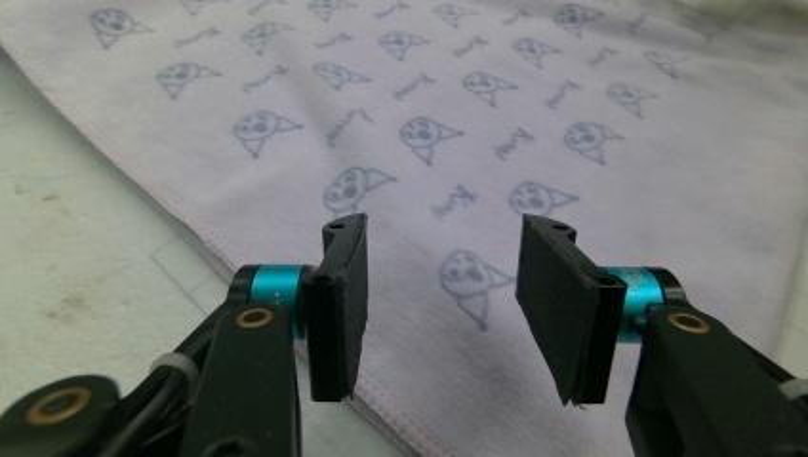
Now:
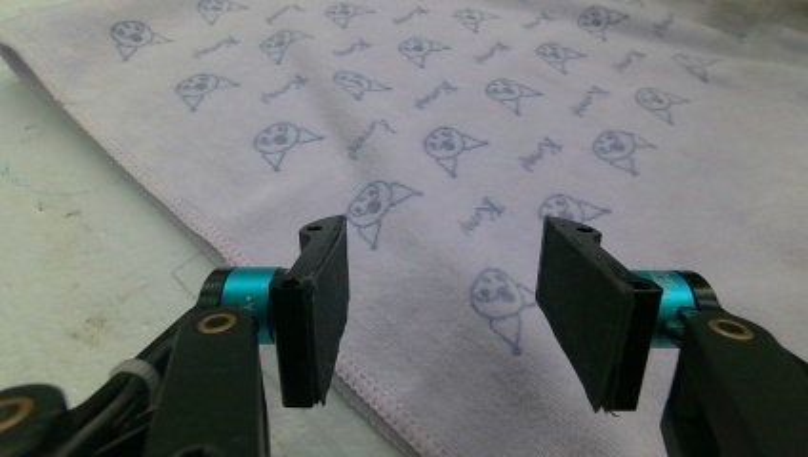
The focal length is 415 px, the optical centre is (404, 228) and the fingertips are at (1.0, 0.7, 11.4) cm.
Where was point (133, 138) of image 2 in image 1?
[113, 124]
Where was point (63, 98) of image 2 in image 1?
[42, 84]
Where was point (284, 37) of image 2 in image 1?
[266, 28]
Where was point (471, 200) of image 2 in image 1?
[445, 187]
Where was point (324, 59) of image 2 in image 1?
[305, 51]
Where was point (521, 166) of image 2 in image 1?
[494, 155]
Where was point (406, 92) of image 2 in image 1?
[385, 83]
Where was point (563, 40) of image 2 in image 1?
[539, 37]
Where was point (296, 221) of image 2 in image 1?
[274, 206]
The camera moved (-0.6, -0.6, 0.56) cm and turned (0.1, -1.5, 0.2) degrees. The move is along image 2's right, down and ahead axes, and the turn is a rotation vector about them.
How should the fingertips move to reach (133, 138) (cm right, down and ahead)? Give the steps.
Match in image 1: (113, 124)
Lens distortion: small
Without the rotation = (113, 124) rotated by (-0.1, 1.5, -0.2) degrees = (129, 128)
Disparity in y = 128 - 138 = -10 px
Pixels from centre = 128 - 228 = -100 px
Depth = (focal length × move down - pixels from centre × move ahead) / disparity = (415 × (-0.6) - (-100) × 0.56) / (-10) = (-249 - (-56)) / (-10) = -193 / (-10) = 19.3 cm
Right of the camera = (x - centre x) × depth / focal length = (133 - 404) × 19.3 / 415 = -12.6 cm
Down from the camera = (y - centre y) × depth / focal length = (138 - 228) × 19.3 / 415 = -4.2 cm
Offset = (right, down, depth) - fingertips = (-12.6, -4.2, 19.3) - (1.0, 0.7, 11.4) = (-13.6, -4.9, 7.9) cm
Would closing now pinch that exact spot? no
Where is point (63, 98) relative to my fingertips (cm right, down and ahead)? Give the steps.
Match in image 1: (42, 84)
Lens distortion: small
Without the rotation = (42, 84) rotated by (-0.1, 1.5, -0.2) degrees = (60, 89)
Disparity in y = 89 - 98 = -9 px, too small to triangulate
Depth ≈ 19.7 cm
Right of the camera ≈ -16.4 cm
Down from the camera ≈ -6.3 cm
Offset = (right, down, depth) - fingertips = (-16.4, -6.3, 19.7) - (1.0, 0.7, 11.4) = (-17.4, -7.0, 8.3) cm
Would closing now pinch that exact spot? no
